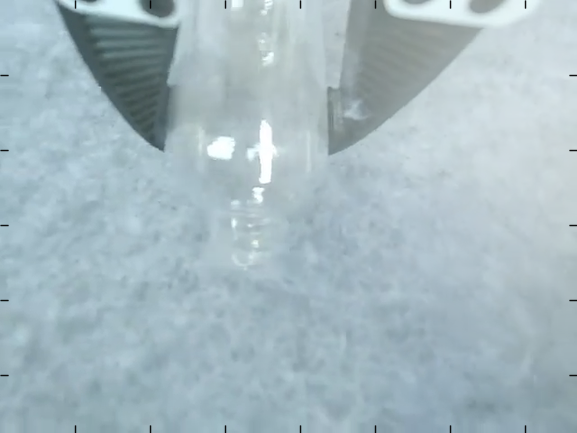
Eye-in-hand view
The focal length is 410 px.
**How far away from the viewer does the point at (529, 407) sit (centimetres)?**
It's 10cm away.

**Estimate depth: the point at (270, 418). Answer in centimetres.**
10cm, roughly.

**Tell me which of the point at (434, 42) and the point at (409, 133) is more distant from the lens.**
The point at (409, 133) is further away.

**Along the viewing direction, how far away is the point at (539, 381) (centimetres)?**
Depth: 10cm.

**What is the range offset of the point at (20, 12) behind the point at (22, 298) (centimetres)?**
The point at (20, 12) sits 4cm further back.

